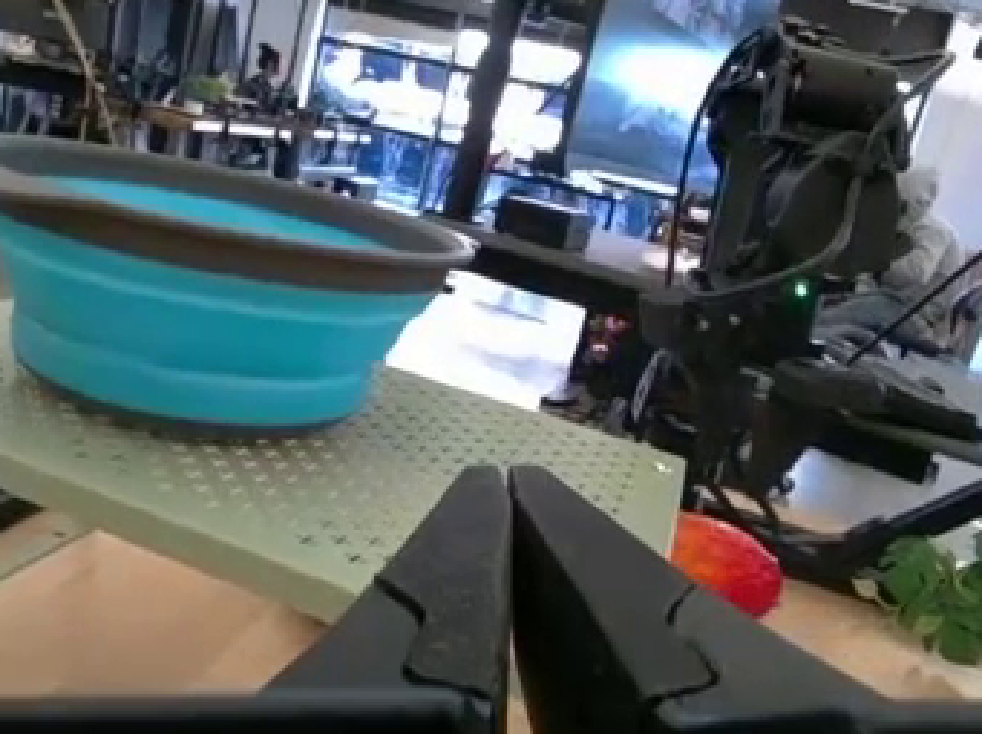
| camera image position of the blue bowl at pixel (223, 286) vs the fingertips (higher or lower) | higher |
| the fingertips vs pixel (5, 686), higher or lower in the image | higher |
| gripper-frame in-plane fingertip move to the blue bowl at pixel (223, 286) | left: 6.9cm / down: 2.8cm |
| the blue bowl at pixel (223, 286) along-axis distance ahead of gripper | 17.8cm |
